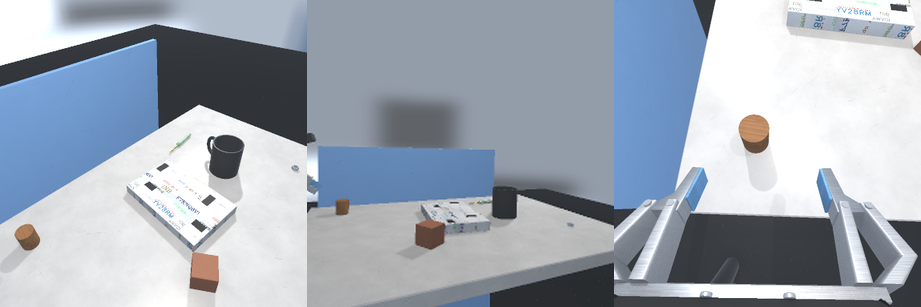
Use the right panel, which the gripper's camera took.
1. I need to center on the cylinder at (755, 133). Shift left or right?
Left, no doubt.
